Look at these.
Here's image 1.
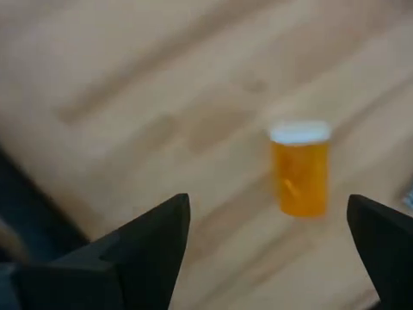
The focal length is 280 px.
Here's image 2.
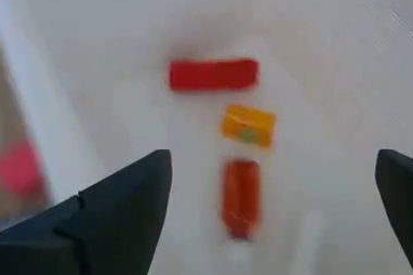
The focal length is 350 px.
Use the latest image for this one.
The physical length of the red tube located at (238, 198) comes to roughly 83 mm.
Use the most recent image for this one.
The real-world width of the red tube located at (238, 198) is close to 40 mm.
